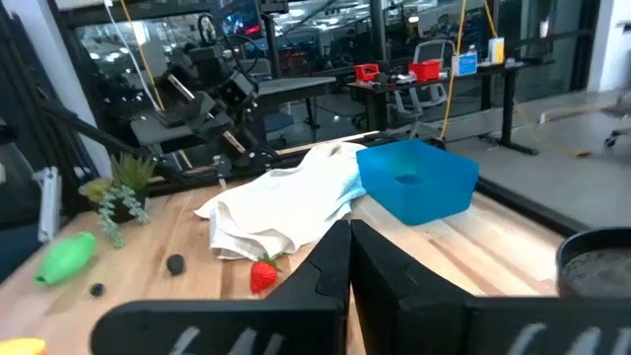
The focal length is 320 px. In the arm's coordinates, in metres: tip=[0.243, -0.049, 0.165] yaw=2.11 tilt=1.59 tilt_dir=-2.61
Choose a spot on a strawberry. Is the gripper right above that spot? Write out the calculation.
Strawberry: pixel (263, 270)
Going straight down, the gripper lands: below the image
Gap right in the image ≈ -0.100 m
Gap up in the image ≈ 0.211 m
Image right, in the arm's axes = (cos(yaw), sin(yaw)) = (cos(2.11), sin(2.11)) = (-0.513, 0.858)
Image up, in the arm's axes = (-sin(yaw), cos(yaw)) = (-0.858, -0.513)
Move = gap right × image right + gap up × image up = -0.100 × (-0.513, 0.858) + 0.211 × (-0.858, -0.513) = (-0.130, -0.194) m
New position = tip + move = (0.243, -0.049) + (-0.130, -0.194) = (0.113, -0.243) m
Distance to move = √((-0.130)² + (-0.194)²) = 0.234 m
Lined up (within 0.02 m)? 0.234 ≥ 0.02, so no
